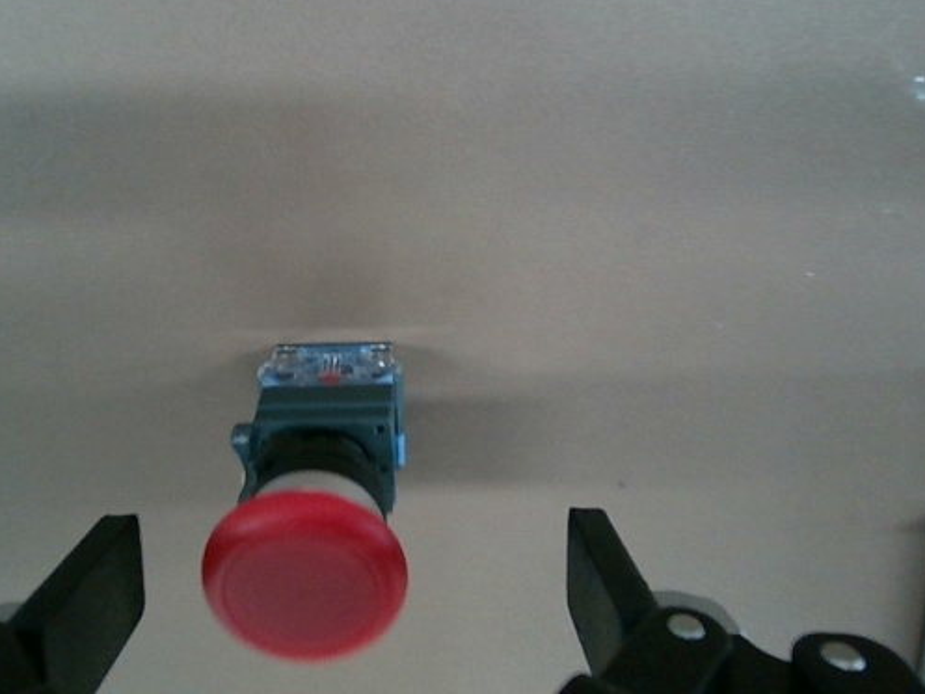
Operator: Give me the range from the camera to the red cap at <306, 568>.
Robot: about 13.2 centimeters
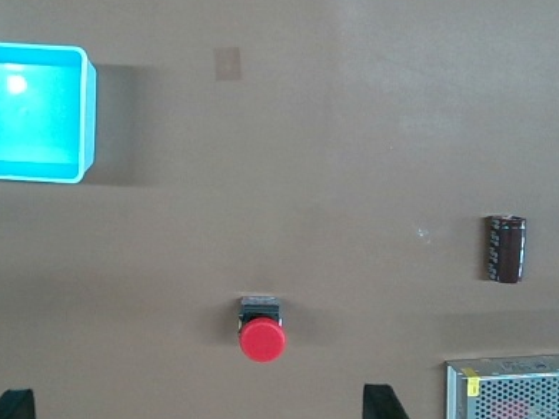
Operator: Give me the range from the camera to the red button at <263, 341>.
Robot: about 47.1 centimeters
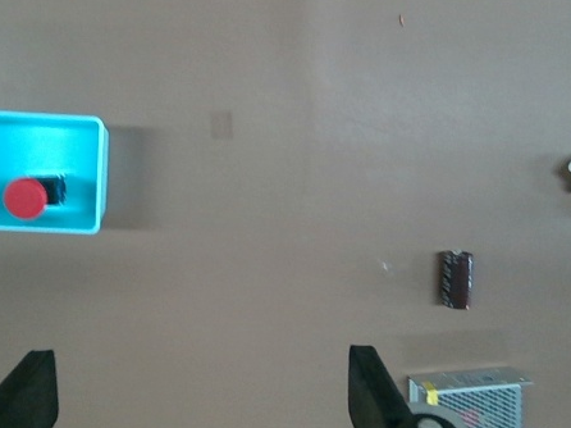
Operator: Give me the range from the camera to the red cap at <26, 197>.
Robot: about 45.0 centimeters
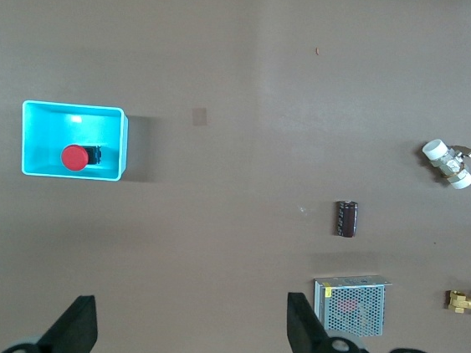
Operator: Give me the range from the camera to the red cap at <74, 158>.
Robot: about 47.2 centimeters
